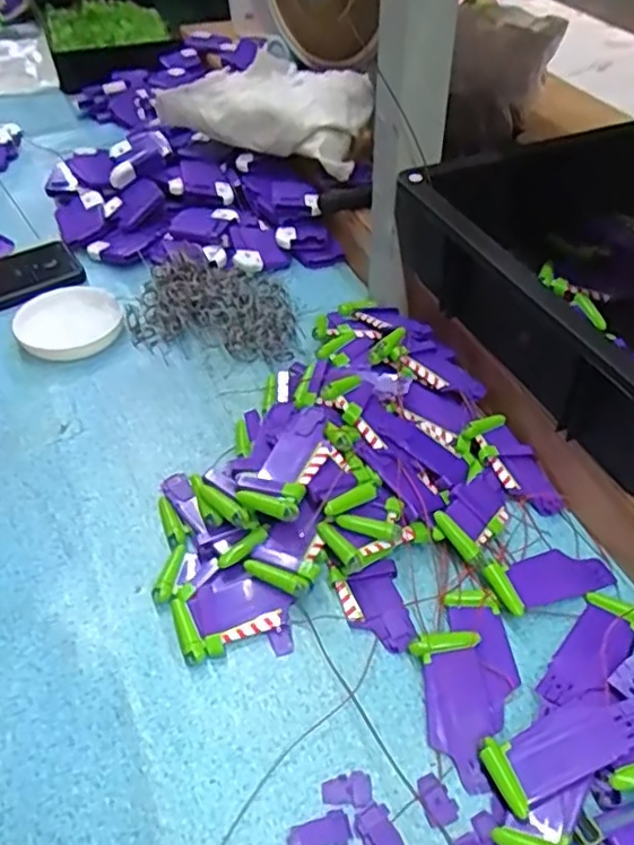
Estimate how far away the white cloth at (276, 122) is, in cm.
71.7
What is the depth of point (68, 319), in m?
0.618
